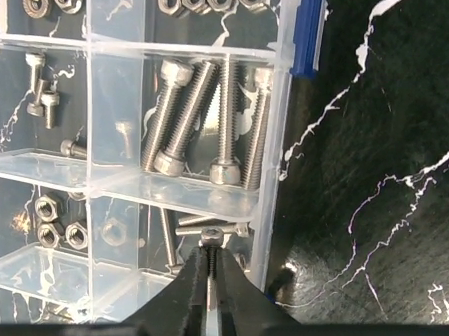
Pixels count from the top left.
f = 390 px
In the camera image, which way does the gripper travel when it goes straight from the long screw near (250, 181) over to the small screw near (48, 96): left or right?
left
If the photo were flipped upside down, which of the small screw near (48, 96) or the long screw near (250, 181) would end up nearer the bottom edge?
the small screw
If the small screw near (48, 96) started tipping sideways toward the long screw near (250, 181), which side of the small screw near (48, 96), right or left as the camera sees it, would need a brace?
right
